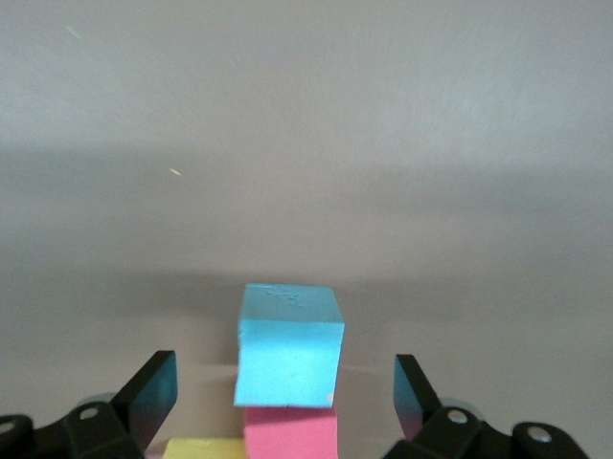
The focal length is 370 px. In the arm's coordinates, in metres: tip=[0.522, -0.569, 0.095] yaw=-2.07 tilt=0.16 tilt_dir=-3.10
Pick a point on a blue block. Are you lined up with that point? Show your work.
Blue block: pixel (290, 325)
Going straight down, the gripper lands at: (284, 325)
Error right in the picture ≈ 0.004 m
Error up in the picture ≈ 0.000 m
Picture right, in the arm's axes = (cos(yaw), sin(yaw)) = (cos(-2.07), sin(-2.07)) = (-0.479, -0.878)
Picture up, in the arm's axes = (-sin(yaw), cos(yaw)) = (0.878, -0.479)
Move = error right * picture right + error up * picture up = 0.004 * (-0.479, -0.878) + 0.000 * (0.878, -0.479) = (-0.002, -0.004) m
Goal = tip + move = (0.522, -0.569) + (-0.002, -0.004) = (0.520, -0.573) m
Length of the move = sqrt((-0.002)^2 + (-0.004)^2) = 0.004 m
Lined up (within 0.02 m)? 0.004 < 0.02, so yes
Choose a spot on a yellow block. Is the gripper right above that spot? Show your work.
Yellow block: pixel (212, 445)
Going straight down, the gripper lands at: (284, 325)
Error right in the picture ≈ -0.060 m
Error up in the picture ≈ -0.128 m
Picture right, in the arm's axes = (cos(yaw), sin(yaw)) = (cos(-2.07), sin(-2.07)) = (-0.479, -0.878)
Picture up, in the arm's axes = (-sin(yaw), cos(yaw)) = (0.878, -0.479)
Move = error right * picture right + error up * picture up = -0.060 * (-0.479, -0.878) + (-0.128) * (0.878, -0.479) = (-0.084, 0.114) m
Goal = tip + move = (0.522, -0.569) + (-0.084, 0.114) = (0.438, -0.455) m
Length of the move = sqrt((-0.084)^2 + 0.114^2) = 0.142 m
Lined up (within 0.02 m)? 0.142 >= 0.02, so no
